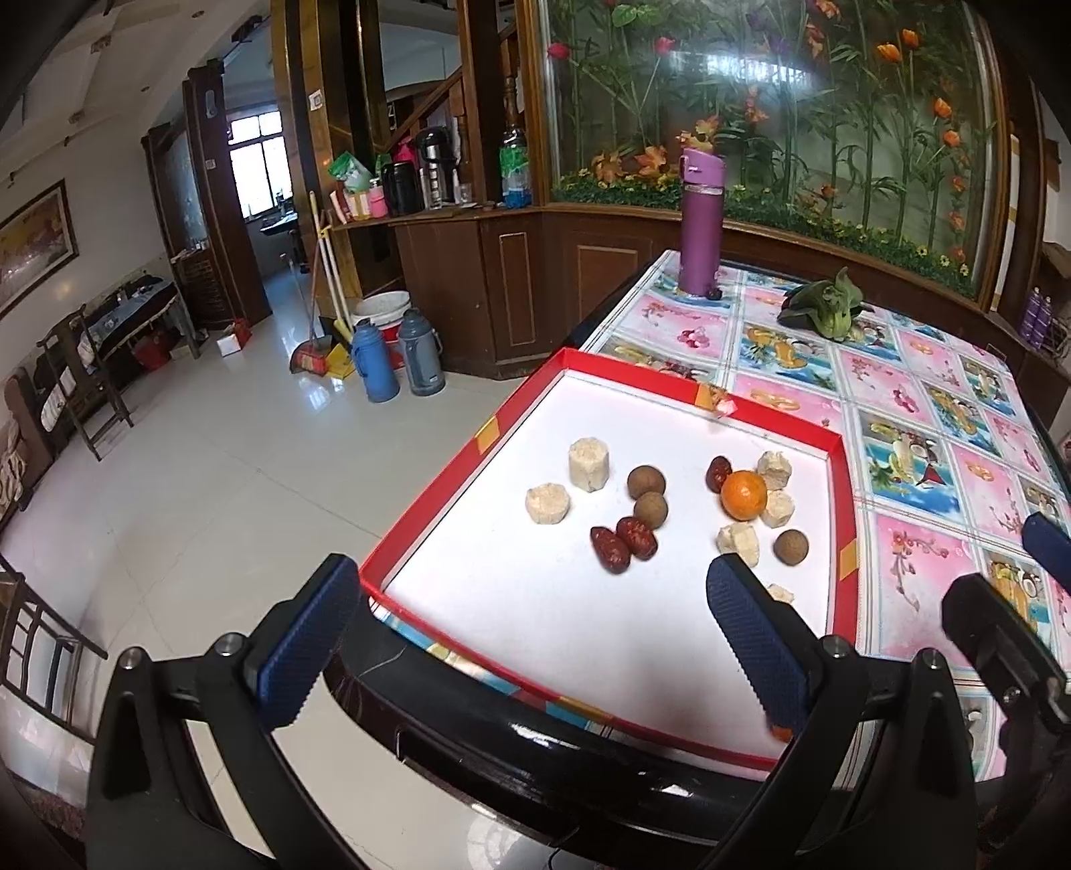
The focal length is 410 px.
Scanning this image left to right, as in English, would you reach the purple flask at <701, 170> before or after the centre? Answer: After.
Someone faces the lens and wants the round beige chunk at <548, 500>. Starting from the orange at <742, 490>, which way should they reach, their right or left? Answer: Right.
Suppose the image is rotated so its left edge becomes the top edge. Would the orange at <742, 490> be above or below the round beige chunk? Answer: Below.
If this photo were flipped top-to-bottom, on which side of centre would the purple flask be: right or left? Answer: Right.
